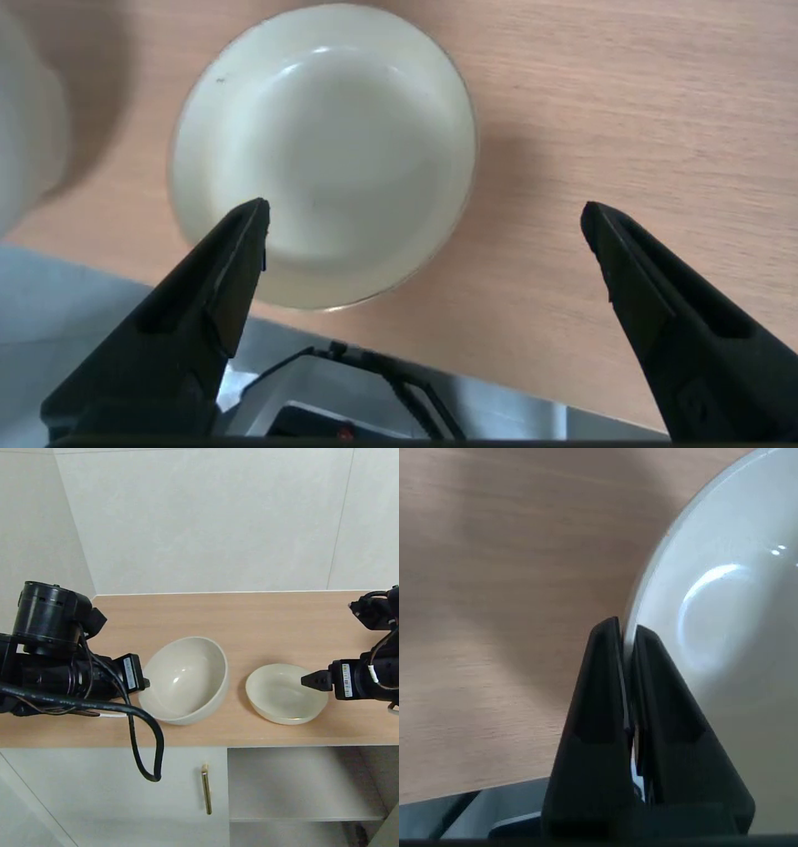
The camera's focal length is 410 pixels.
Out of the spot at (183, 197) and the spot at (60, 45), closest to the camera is the spot at (183, 197).
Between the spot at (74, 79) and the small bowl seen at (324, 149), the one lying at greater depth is the spot at (74, 79).
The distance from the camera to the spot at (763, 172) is 176 mm.
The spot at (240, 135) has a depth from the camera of 212 mm.
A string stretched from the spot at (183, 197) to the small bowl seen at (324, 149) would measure 70 mm.
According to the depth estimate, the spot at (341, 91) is 213 mm from the camera.
